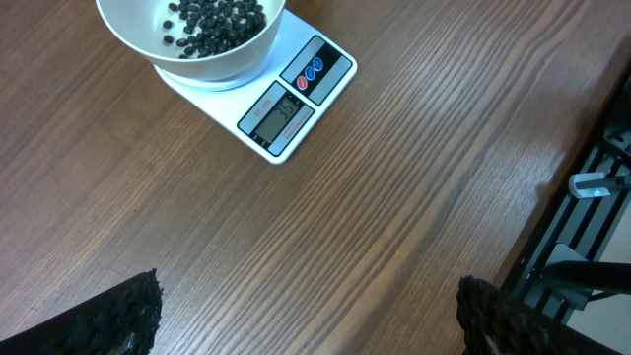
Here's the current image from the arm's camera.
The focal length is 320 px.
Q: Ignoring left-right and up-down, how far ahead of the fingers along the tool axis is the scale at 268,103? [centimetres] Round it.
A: 27
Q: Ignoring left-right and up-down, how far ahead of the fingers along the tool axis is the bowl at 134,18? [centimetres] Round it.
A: 27
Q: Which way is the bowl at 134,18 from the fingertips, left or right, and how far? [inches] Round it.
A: left 7
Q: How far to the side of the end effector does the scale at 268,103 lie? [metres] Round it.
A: left 0.05
